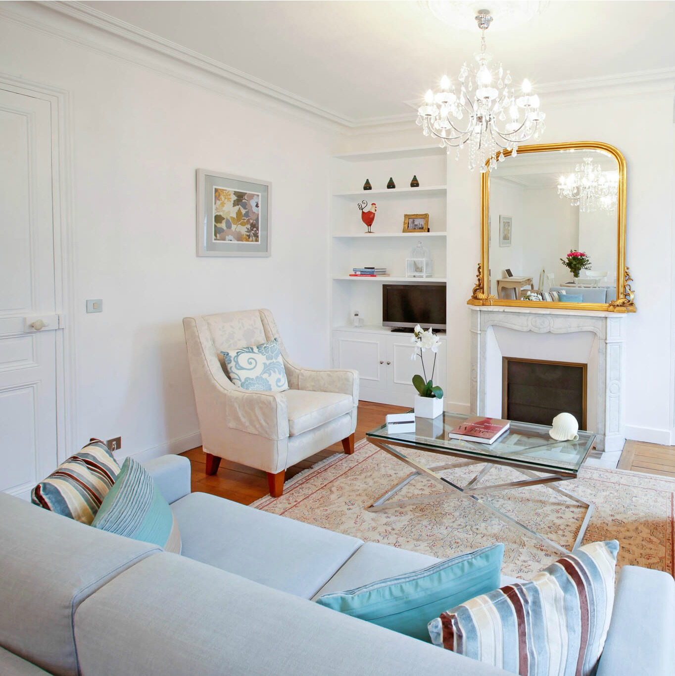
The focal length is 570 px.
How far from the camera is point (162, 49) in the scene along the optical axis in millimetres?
3455

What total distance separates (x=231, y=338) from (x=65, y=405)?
107cm

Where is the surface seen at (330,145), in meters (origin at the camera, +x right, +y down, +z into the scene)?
(-0.07, -1.81, 5.41)

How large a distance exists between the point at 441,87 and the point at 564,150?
1.81m

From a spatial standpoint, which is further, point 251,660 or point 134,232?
point 134,232

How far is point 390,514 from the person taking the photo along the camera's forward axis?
3.03 m

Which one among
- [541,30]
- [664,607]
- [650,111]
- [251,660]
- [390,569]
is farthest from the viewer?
[650,111]

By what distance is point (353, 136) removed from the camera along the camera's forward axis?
5.54 meters

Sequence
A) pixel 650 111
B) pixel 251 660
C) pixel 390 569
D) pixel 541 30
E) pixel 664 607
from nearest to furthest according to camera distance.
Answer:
pixel 251 660, pixel 664 607, pixel 390 569, pixel 541 30, pixel 650 111

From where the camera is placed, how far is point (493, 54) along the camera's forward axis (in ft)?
11.7

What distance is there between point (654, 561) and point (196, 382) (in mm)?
2591

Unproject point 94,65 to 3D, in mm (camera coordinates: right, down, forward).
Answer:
(-1394, -1566, 3295)

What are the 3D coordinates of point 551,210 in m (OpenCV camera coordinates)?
(1.60, -0.95, 4.29)

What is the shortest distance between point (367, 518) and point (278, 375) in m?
1.18

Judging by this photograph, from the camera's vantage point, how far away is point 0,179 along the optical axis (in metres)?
2.87

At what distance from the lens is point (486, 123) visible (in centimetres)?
300

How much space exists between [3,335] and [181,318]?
4.02 ft

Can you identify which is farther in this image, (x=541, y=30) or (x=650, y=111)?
(x=650, y=111)

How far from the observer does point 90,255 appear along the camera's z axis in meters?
3.33

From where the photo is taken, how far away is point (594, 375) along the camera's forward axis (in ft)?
13.7

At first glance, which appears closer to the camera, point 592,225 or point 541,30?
point 541,30

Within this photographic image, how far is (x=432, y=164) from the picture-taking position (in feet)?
17.2

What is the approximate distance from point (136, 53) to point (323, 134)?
6.95 feet
